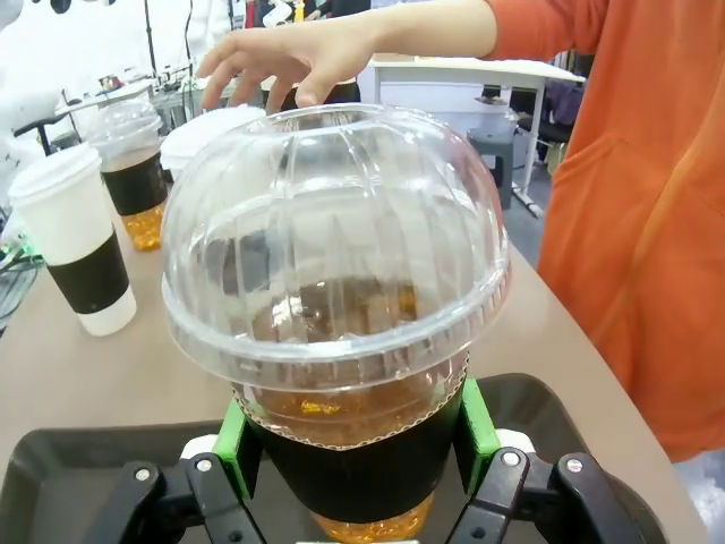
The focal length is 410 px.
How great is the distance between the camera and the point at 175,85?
84.42 inches

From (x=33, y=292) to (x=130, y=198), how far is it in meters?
0.18

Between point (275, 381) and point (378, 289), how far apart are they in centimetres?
2.6

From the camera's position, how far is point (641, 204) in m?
0.31

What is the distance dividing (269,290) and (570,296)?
1.370 ft

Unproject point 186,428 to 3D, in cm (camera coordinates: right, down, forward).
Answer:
(-11.1, 9.1, 23.1)

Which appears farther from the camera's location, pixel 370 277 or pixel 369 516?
pixel 369 516

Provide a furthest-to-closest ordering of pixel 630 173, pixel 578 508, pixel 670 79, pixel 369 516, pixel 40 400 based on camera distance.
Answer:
1. pixel 630 173
2. pixel 40 400
3. pixel 670 79
4. pixel 369 516
5. pixel 578 508

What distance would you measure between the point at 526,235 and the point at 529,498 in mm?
2245

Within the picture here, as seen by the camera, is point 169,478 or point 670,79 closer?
point 169,478

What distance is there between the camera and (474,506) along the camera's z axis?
0.256ft

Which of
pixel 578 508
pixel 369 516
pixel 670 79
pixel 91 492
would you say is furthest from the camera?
pixel 670 79

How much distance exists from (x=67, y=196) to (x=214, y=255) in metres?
0.27

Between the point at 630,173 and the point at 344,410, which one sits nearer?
the point at 344,410

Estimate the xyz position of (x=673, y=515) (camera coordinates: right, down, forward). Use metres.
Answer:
(0.208, 0.156, 0.186)

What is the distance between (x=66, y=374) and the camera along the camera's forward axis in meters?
0.29

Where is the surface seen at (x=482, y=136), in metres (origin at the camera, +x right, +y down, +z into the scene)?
(0.695, -0.864, 2.248)

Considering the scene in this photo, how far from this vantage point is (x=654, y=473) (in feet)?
0.70

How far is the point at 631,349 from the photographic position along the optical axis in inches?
13.97

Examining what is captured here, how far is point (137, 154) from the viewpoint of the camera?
1.234 ft

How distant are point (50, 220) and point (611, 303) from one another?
512 millimetres

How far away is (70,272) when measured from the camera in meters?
0.28

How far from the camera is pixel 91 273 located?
0.30m
